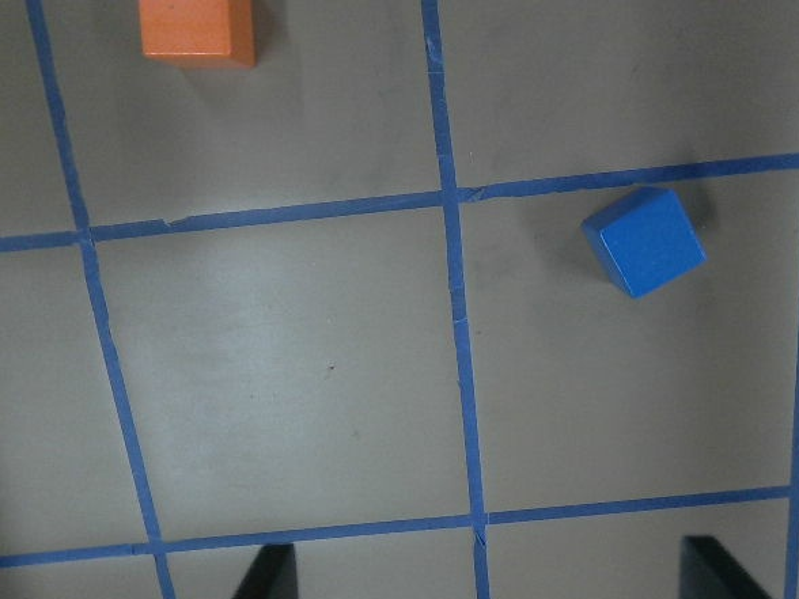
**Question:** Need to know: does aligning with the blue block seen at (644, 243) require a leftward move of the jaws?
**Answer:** no

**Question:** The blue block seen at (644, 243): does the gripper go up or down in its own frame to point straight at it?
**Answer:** up

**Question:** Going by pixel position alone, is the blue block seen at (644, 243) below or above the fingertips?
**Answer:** above

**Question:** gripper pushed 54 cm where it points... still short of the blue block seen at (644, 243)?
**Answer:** no

